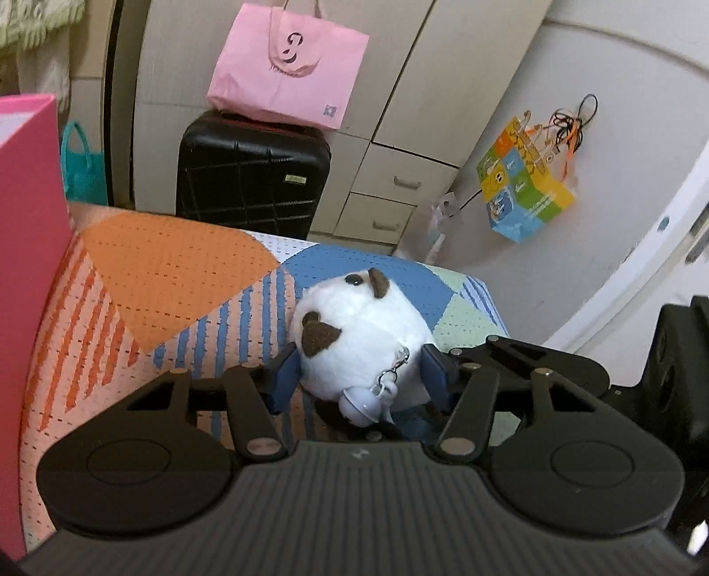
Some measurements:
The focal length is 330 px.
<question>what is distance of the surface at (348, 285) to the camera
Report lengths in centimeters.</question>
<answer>15.3 centimeters</answer>
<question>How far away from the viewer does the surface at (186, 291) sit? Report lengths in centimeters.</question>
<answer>19.3 centimeters</answer>
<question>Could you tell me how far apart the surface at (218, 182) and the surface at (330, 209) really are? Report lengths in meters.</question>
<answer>0.468 meters</answer>
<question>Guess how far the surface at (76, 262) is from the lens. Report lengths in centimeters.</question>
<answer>16.6 centimeters</answer>
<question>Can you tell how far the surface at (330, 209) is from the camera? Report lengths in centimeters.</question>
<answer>108.1 centimeters</answer>
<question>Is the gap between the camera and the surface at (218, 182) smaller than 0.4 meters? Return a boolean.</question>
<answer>False</answer>
